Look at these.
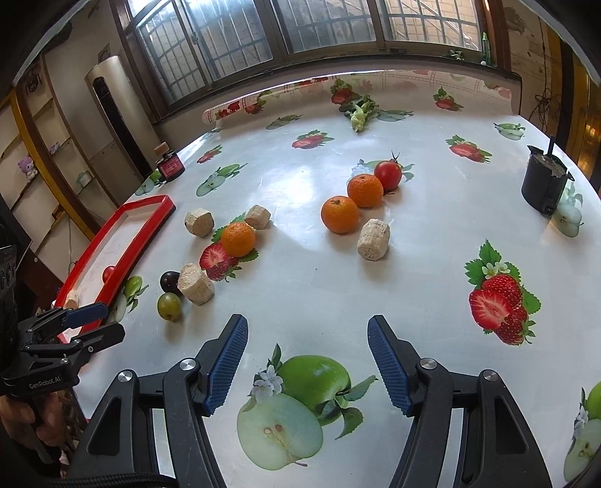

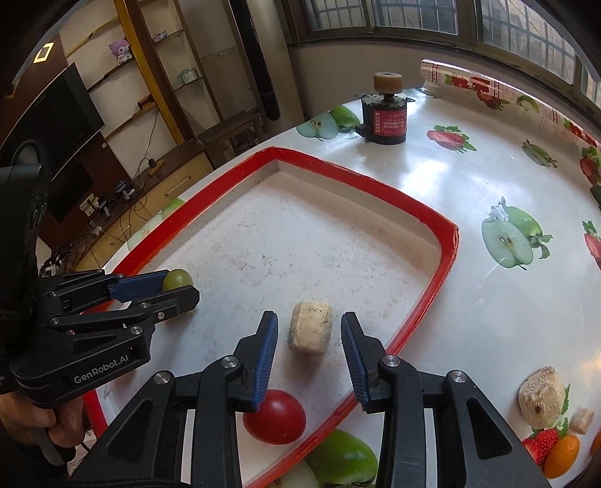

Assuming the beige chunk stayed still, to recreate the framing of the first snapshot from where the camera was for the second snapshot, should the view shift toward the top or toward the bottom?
toward the bottom
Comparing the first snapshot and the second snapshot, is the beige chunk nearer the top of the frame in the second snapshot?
no
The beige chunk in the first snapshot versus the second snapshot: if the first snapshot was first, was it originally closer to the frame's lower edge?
no
